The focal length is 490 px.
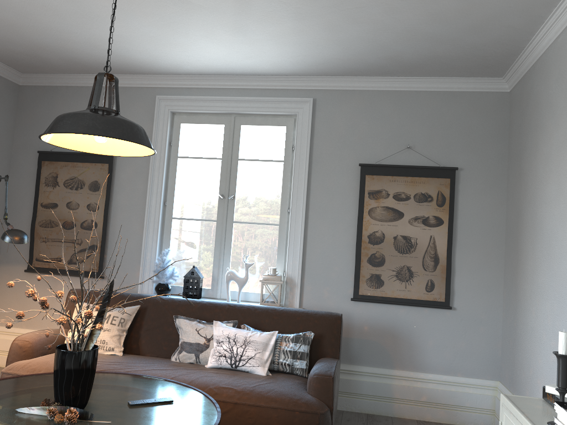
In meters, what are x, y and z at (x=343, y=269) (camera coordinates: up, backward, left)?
(-0.50, -4.08, -0.49)

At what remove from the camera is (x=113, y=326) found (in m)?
3.51

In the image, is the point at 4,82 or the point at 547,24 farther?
the point at 4,82

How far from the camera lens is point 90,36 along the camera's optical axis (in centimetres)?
368

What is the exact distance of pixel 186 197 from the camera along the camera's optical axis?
441 centimetres

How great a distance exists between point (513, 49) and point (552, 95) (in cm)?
55

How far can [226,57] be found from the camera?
391 cm

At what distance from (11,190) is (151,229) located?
1493 mm

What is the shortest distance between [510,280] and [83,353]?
3.00 meters

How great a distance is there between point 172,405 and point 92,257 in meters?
2.49

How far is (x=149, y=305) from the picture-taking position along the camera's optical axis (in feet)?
12.1

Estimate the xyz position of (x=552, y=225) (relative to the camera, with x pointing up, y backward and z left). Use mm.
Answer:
(-95, -2889, -1585)

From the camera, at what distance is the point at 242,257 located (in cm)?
402

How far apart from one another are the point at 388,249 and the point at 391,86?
136 centimetres

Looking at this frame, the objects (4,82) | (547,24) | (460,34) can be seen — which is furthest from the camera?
(4,82)

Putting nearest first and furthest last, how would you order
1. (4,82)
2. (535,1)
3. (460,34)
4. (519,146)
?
(535,1) < (460,34) < (519,146) < (4,82)

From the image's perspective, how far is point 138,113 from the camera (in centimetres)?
452

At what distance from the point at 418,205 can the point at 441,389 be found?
145 cm

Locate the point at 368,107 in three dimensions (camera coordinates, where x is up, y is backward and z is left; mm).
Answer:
(863, -4163, -721)

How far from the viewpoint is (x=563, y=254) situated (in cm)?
270

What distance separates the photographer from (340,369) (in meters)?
3.99

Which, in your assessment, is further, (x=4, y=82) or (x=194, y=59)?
(x=4, y=82)

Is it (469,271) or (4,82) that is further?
(4,82)
